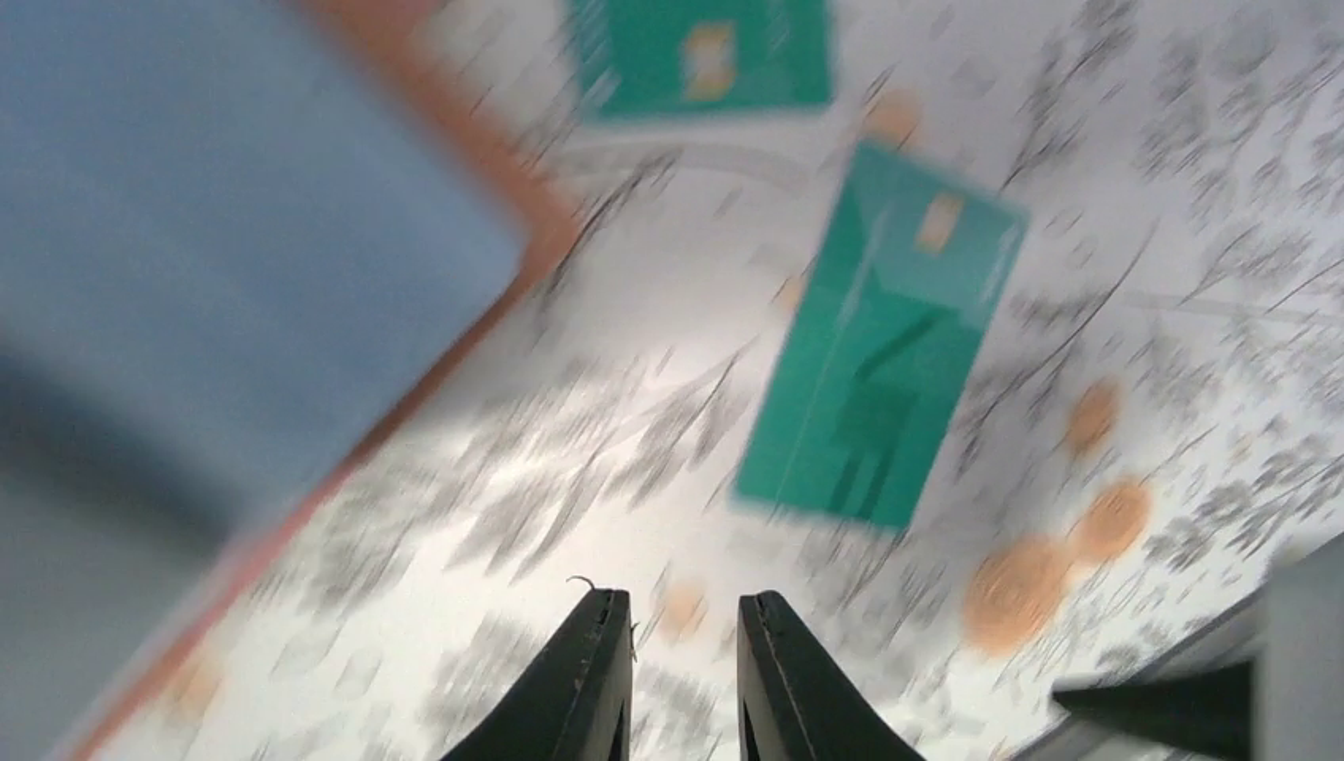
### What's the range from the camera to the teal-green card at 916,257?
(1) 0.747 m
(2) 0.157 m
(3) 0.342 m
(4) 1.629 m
(2)

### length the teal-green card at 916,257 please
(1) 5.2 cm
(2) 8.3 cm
(2)

